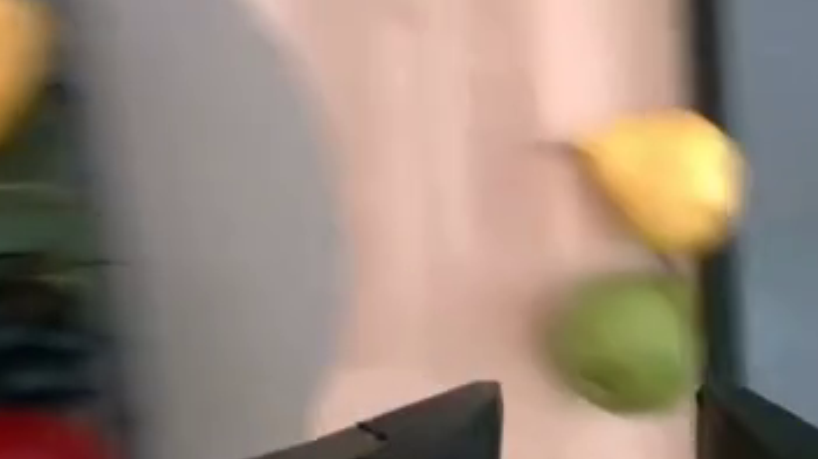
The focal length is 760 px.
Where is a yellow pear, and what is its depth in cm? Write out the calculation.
Position in the image: (667, 164)
Opposite edges: (623, 212), (721, 134)
Apparent span = √((721 - 623)² + (212 - 134)²) = 125 px
Real span ≈ 6.7 cm
Distance from the camera = focal length · real span / apparent span = 760 · 6.7 / 125 = 40.7 cm
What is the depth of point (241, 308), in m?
0.351
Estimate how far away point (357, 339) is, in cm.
37.7
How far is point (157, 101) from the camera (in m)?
0.335
